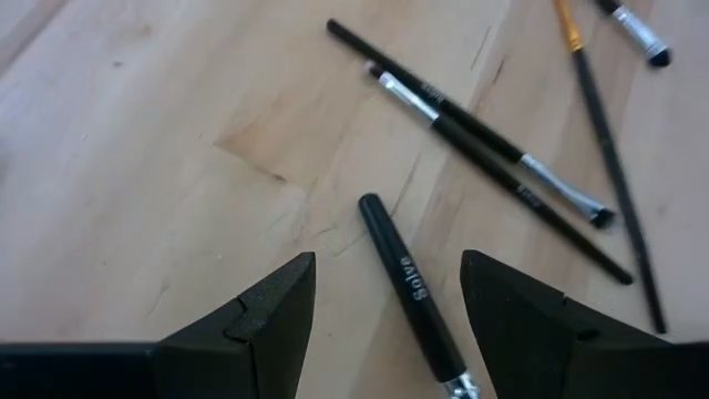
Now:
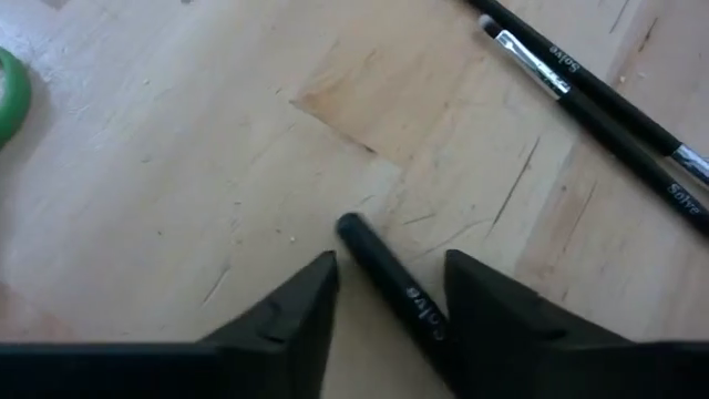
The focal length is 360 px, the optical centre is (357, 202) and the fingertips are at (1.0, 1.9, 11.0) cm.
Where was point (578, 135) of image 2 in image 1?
[449, 152]
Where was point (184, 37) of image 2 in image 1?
[117, 96]
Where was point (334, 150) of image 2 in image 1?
[251, 181]
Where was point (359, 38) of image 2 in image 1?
[268, 86]
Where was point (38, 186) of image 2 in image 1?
out of view
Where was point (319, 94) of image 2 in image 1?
[237, 136]
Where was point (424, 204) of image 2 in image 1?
[327, 219]
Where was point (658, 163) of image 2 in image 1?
[510, 169]
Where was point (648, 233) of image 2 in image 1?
[506, 225]
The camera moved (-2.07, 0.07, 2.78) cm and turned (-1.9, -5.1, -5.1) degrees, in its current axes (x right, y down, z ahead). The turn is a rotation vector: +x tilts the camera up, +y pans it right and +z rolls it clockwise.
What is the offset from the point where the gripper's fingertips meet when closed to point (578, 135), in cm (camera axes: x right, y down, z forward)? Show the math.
Same point in image 1: (449, 152)
Lens distortion: small
Without the rotation = (449, 152) rotated by (1.9, 5.1, 5.1) degrees = (489, 148)
Disparity in x = 489 - 578 = -89 px
Pixels from centre = 489 - 357 = 132 px
Depth = (focal length * move right - pixels from centre * move ahead) / disparity = (360 * (-2.07) - 132 * 2.78) / (-89) = (-745.2 - 366.96) / (-89) = -1112.16 / (-89) = 12.5 cm
Right of the camera = (x - centre x) * depth / focal length = (578 - 357) * 12.5 / 360 = 7.7 cm
Down from the camera = (y - centre y) * depth / focal length = (135 - 202) * 12.5 / 360 = -2.3 cm
Offset = (right, down, depth) - fingertips = (7.7, -2.3, 12.5) - (1.0, 1.9, 11.0) = (6.7, -4.2, 1.5) cm
Would closing now pinch that exact spot? no
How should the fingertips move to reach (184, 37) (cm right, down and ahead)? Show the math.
Same point in image 1: (117, 96)
Lens distortion: small
Without the rotation = (117, 96) rotated by (1.9, 5.1, 5.1) degrees = (169, 70)
Disparity in y = 70 - 37 = 33 px
Pixels from centre = 70 - 202 = -132 px
Depth = (focal length * move down - pixels from centre * move ahead) / disparity = (360 * 0.07 - (-132) * 2.78) / 33 = (25.2 - (-366.96)) / 33 = 392.16 / 33 = 11.9 cm
Right of the camera = (x - centre x) * depth / focal length = (184 - 357) * 11.9 / 360 = -5.7 cm
Down from the camera = (y - centre y) * depth / focal length = (37 - 202) * 11.9 / 360 = -5.5 cm
Offset = (right, down, depth) - fingertips = (-5.7, -5.5, 11.9) - (1.0, 1.9, 11.0) = (-6.7, -7.4, 0.9) cm
Would closing now pinch that exact spot? no
